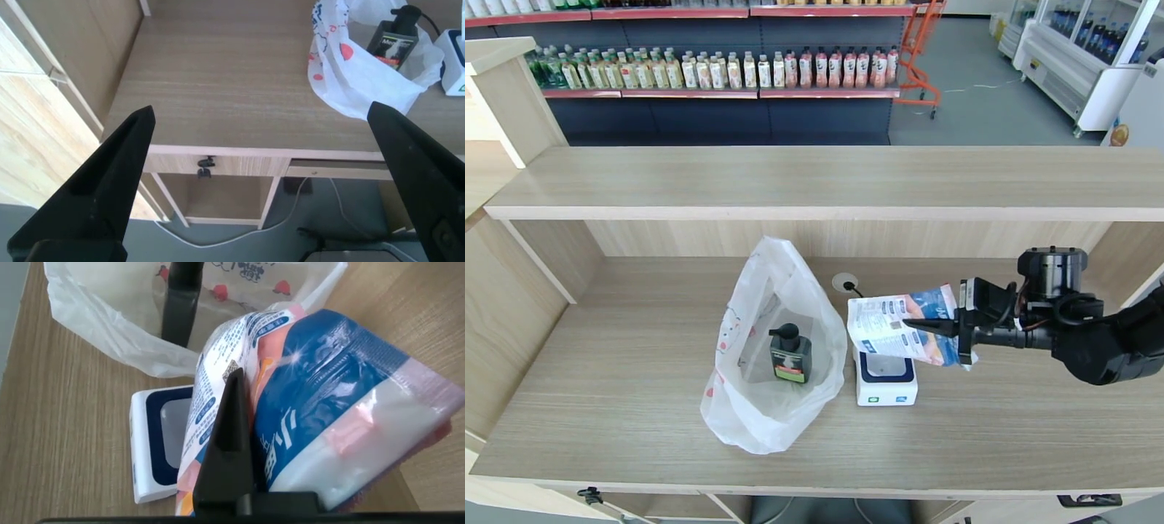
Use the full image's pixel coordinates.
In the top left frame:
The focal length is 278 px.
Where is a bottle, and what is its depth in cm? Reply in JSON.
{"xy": [395, 34], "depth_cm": 43.9}
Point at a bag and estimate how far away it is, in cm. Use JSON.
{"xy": [351, 61], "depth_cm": 41.5}
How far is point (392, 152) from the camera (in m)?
0.11
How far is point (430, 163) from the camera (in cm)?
8.8
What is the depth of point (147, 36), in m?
0.57
